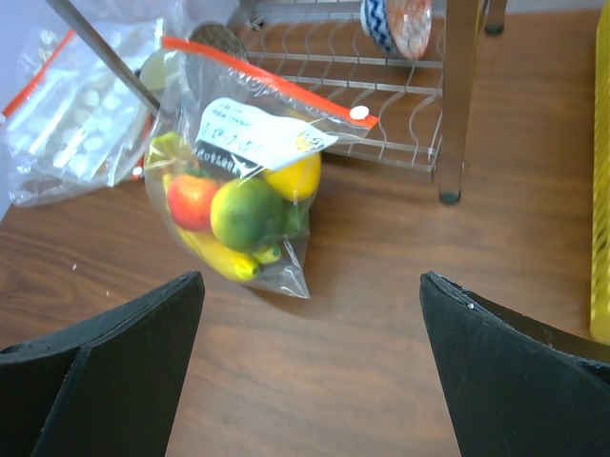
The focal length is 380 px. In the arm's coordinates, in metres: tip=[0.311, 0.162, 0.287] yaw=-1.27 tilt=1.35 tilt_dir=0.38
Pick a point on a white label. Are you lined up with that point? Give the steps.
White label: at (258, 134)
Where the gripper would land if lowered straight down: (393, 364)
Gap right in the picture ≈ -0.084 m
Gap up in the picture ≈ 0.182 m
Picture right, in the arm's axes = (cos(yaw), sin(yaw)) = (cos(-1.27), sin(-1.27)) = (0.296, -0.955)
Picture up, in the arm's axes = (-sin(yaw), cos(yaw)) = (0.955, 0.296)
Move = gap right · picture right + gap up · picture up = -0.084 · (0.296, -0.955) + 0.182 · (0.955, 0.296) = (0.149, 0.134) m
New position = tip + move = (0.311, 0.162) + (0.149, 0.134) = (0.460, 0.296) m
Length of the move = √(0.149² + 0.134²) = 0.200 m
Lined up (within 0.02 m)? 0.200 ≥ 0.02, so no
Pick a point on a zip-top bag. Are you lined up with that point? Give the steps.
Zip-top bag: at (238, 200)
Where the gripper would land if lowered straight down: (393, 364)
Gap right in the picture ≈ -0.110 m
Gap up in the picture ≈ 0.128 m
Picture right, in the arm's axes = (cos(yaw), sin(yaw)) = (cos(-1.27), sin(-1.27)) = (0.296, -0.955)
Picture up, in the arm's axes = (-sin(yaw), cos(yaw)) = (0.955, 0.296)
Move = gap right · picture right + gap up · picture up = -0.110 · (0.296, -0.955) + 0.128 · (0.955, 0.296) = (0.090, 0.143) m
New position = tip + move = (0.311, 0.162) + (0.090, 0.143) = (0.401, 0.305) m
Length of the move = √(0.090² + 0.143²) = 0.169 m
Lined up (within 0.02 m)? 0.169 ≥ 0.02, so no
